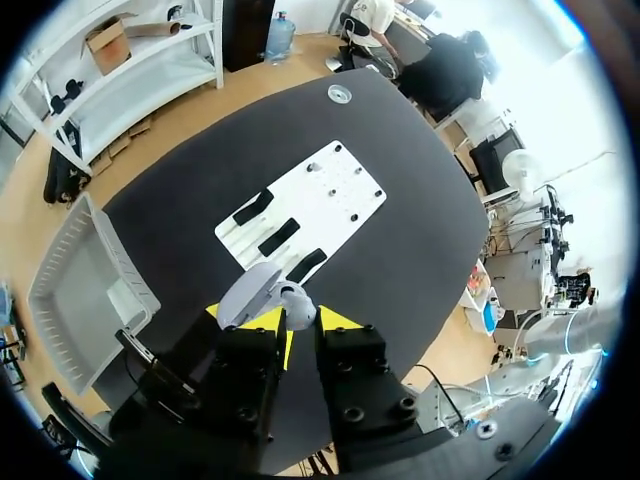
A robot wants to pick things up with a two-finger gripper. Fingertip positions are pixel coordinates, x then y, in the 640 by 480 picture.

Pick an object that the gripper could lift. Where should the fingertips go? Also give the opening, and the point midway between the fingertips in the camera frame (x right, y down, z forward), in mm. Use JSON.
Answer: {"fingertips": [[244, 201], [262, 220]], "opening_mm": 43, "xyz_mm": [-86, -36, 328]}

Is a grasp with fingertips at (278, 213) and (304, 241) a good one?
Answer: Yes

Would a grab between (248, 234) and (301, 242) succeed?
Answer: No

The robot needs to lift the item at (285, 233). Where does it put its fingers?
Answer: [[268, 229], [286, 249]]

